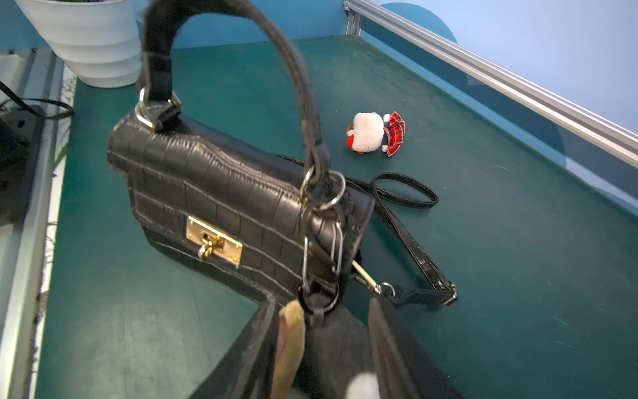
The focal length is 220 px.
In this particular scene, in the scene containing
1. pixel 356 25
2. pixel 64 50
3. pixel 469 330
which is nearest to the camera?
pixel 469 330

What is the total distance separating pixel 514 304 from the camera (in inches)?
9.62

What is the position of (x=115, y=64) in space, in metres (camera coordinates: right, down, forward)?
(-0.338, -0.198, 0.372)

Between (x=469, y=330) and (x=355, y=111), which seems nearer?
(x=469, y=330)

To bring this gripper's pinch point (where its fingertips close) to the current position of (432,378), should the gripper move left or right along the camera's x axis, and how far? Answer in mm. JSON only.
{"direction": "right", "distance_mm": 30}

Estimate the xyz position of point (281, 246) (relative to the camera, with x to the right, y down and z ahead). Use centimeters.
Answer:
(-2.4, 3.4, 14.7)

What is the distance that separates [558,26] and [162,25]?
0.606 m

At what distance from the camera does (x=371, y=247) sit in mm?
268

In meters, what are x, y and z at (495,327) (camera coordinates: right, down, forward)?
(0.181, 0.129, 0.227)

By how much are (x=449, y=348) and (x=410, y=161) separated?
0.833 ft

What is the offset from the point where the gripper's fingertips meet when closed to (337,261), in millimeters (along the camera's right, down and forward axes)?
(11, -13, 36)

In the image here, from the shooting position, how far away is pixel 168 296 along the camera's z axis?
20.8 cm

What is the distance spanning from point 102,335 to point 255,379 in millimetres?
204

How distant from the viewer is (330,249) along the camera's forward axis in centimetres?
13.1

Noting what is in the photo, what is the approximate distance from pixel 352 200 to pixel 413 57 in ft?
2.129

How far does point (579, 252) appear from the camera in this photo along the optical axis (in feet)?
0.993

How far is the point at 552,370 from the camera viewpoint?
0.209 m

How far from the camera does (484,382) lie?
0.197 m

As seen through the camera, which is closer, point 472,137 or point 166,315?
point 166,315

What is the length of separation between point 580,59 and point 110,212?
734 mm

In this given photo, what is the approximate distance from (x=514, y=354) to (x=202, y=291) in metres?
0.305

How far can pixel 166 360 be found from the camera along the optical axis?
7.07 inches

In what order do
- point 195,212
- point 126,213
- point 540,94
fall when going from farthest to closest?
point 540,94
point 126,213
point 195,212

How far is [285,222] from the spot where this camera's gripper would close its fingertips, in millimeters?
59

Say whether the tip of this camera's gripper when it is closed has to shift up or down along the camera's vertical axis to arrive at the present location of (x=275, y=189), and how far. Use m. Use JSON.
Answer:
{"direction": "up", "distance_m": 0.052}

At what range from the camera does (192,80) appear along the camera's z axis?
0.455 metres
